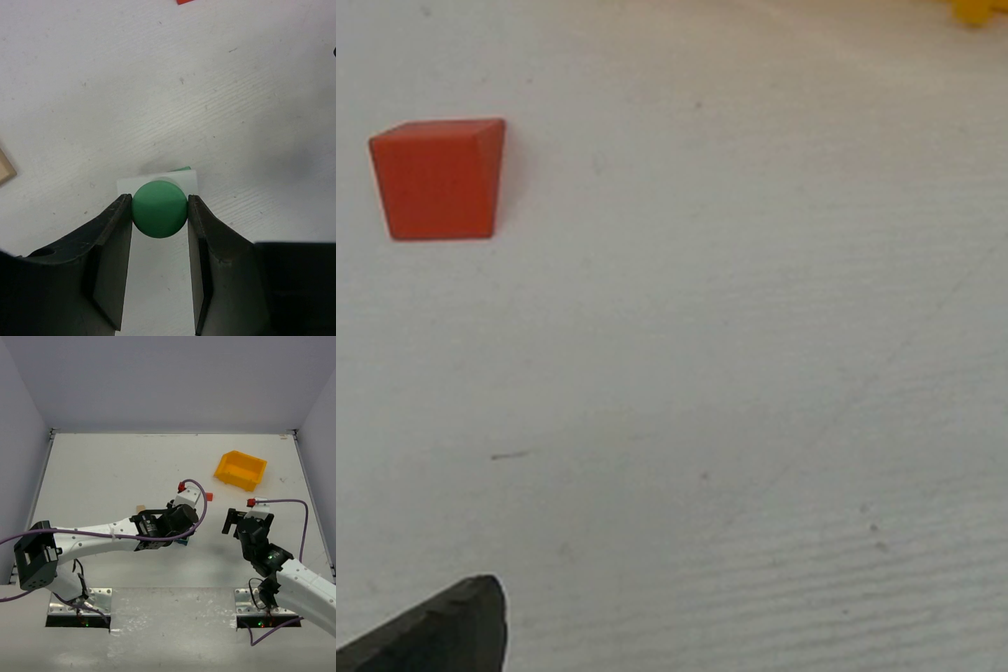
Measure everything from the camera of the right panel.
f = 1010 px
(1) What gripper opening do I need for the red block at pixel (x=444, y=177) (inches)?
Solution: The red block at pixel (x=444, y=177) has a width of 1.3 inches.
